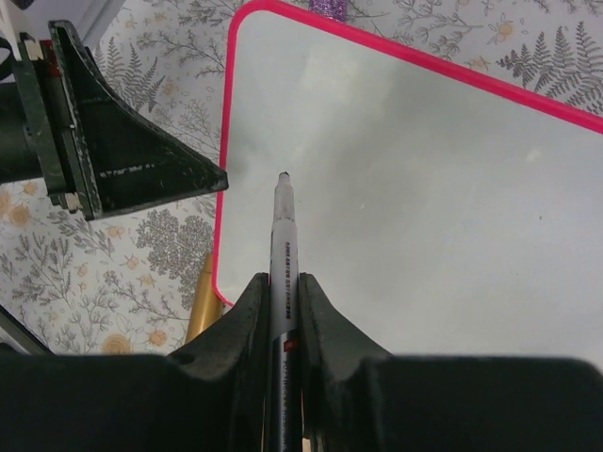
Are the camera and pixel (322, 214) separated by more than 40 cm?
No
Give the depth of pixel (130, 400) relative to the camera. Report lengths in cm. Roughly is fine.
3
distance camera pixel (59, 331)
Report lengths in cm. Roughly is fine.
49
What depth would a depth sensor at the camera report for pixel (127, 306) in cm? Roughly is fine.
47
How far from the camera would you say pixel (53, 168) is in cm? Roughly is fine.
21
How far does the camera sit from pixel (480, 157) in cm? Roughly is fine.
22
Checking: how far is pixel (59, 331) from pixel (68, 190) in cm? Roughly is fine.
35
